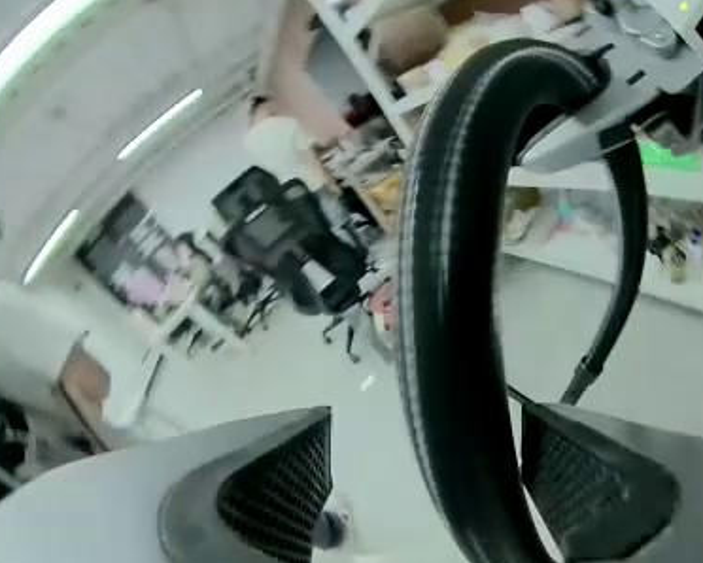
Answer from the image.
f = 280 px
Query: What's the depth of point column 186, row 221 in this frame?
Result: 494.5cm
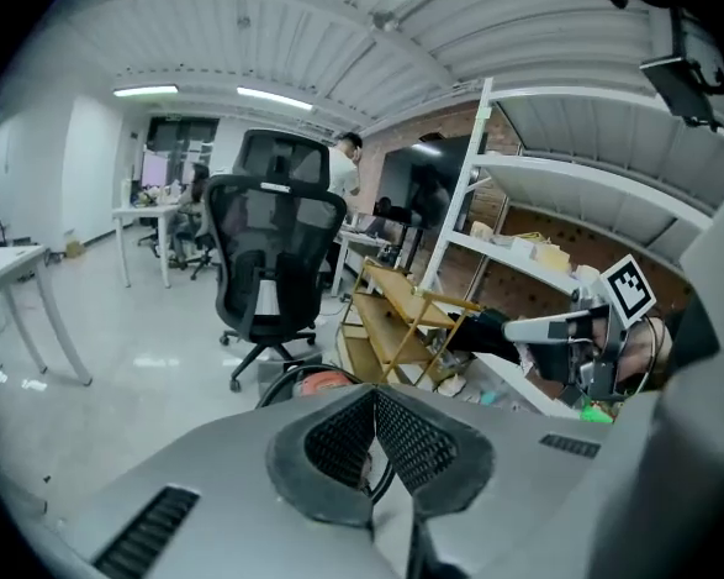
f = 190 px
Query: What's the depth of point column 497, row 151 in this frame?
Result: 113.2cm
